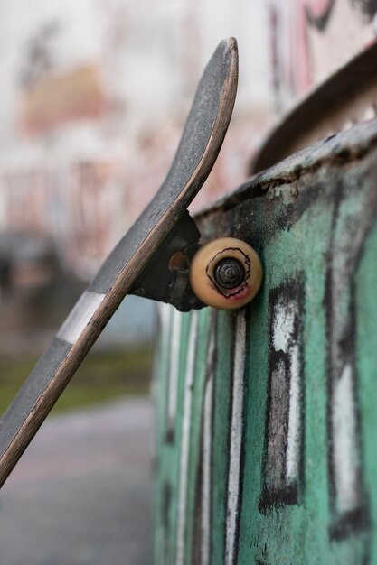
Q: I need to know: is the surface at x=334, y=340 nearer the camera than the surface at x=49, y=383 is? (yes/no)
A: Yes
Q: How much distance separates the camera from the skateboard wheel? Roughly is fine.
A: The skateboard wheel lies at roughly 852 mm from the camera.
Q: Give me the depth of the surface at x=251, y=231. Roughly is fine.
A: The range from the camera to the surface at x=251, y=231 is 898 mm.
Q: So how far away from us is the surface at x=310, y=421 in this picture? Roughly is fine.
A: Looking through the camera, the surface at x=310, y=421 is about 782 mm away.
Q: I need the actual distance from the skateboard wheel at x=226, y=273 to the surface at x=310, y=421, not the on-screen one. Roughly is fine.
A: Going straight from the skateboard wheel at x=226, y=273 to the surface at x=310, y=421 covers 131 mm.
